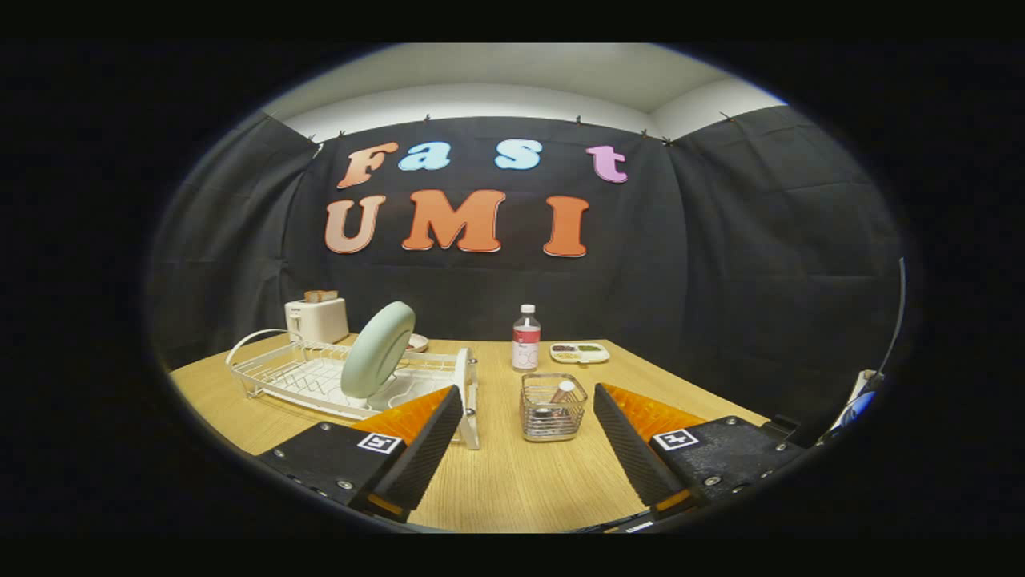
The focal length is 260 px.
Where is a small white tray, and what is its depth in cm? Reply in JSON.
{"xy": [578, 357], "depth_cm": 65.7}
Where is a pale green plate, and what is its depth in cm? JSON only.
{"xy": [379, 347], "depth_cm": 27.7}
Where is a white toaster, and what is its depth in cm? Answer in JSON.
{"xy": [318, 319], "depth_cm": 56.3}
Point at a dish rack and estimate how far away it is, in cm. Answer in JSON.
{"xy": [436, 371], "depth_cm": 53.7}
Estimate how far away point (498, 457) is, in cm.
25.5
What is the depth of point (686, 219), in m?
0.890
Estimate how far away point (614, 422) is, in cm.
10.6
